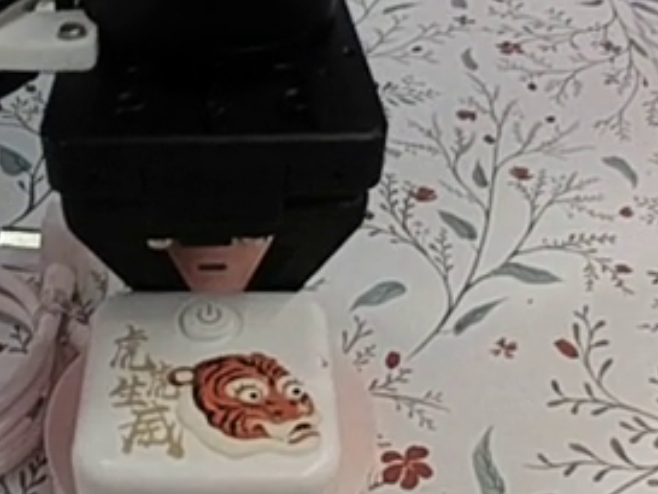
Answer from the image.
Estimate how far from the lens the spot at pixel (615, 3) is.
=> 0.591 metres
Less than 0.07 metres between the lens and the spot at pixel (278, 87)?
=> no
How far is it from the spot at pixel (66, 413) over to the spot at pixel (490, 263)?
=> 0.191 metres
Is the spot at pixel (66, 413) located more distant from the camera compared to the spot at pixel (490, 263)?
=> no
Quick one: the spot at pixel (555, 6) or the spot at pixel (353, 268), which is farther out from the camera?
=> the spot at pixel (555, 6)
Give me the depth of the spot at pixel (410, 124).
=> 0.435 metres
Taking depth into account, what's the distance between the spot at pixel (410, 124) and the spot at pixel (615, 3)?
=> 0.265 metres
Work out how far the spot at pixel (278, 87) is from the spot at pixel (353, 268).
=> 0.190 metres
